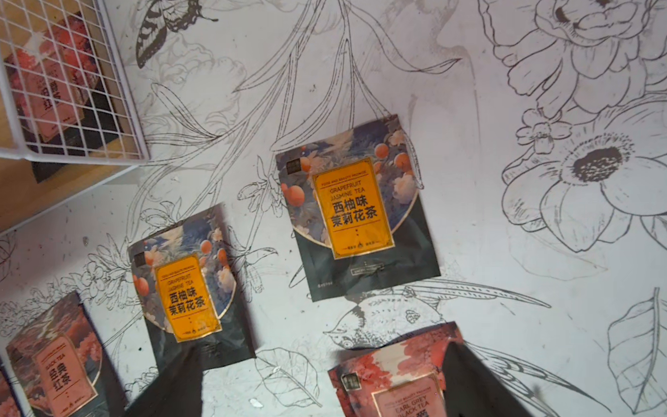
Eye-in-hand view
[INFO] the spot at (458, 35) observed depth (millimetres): 187
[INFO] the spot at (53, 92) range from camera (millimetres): 220
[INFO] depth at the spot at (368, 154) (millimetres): 199
